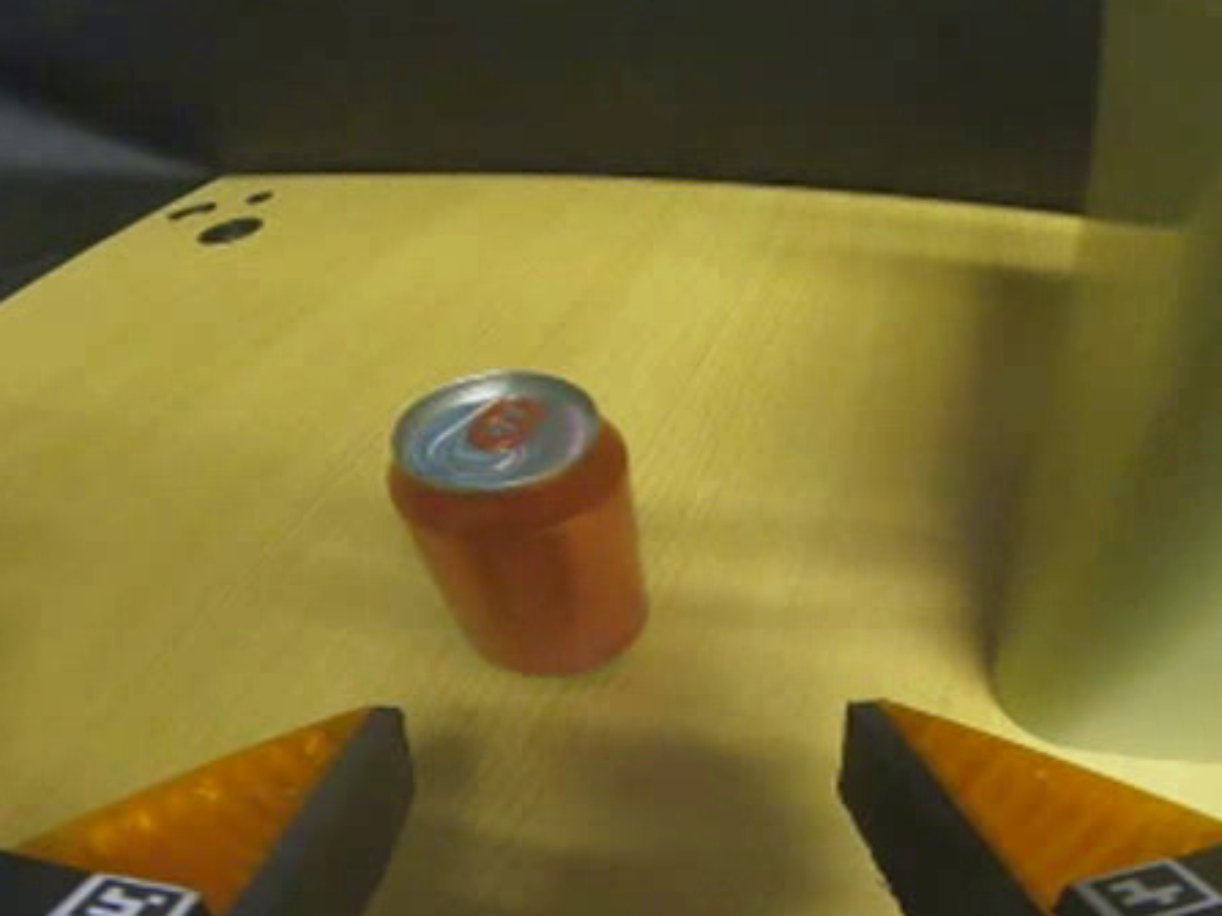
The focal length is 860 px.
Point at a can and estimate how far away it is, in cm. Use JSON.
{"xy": [520, 518], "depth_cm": 21.8}
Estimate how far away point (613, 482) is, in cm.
23.2
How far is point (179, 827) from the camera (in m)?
0.095
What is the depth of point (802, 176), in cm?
64.0
